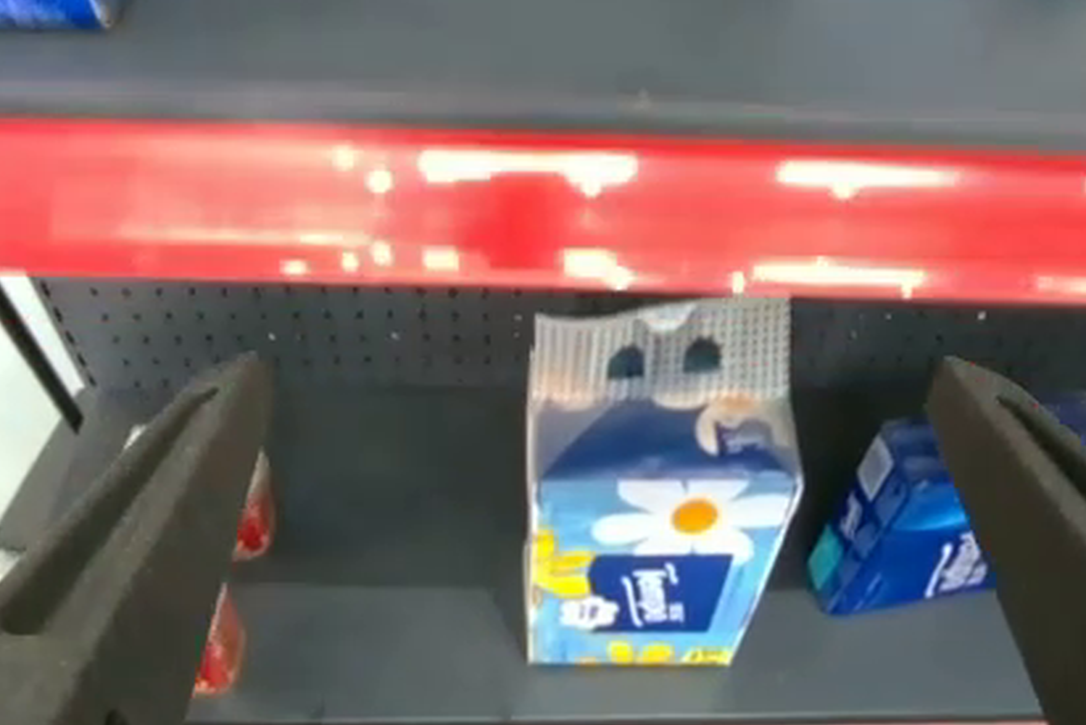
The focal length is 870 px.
> what's the real distance the blue-and-white tissue pack at (665, 467) to the blue box at (897, 554)
212 mm
> How broad is the blue-and-white tissue pack at (665, 467)?
137 mm
> I need to know which of the blue-and-white tissue pack at (665, 467) and the blue box at (897, 554) is farther from the camera.
the blue box
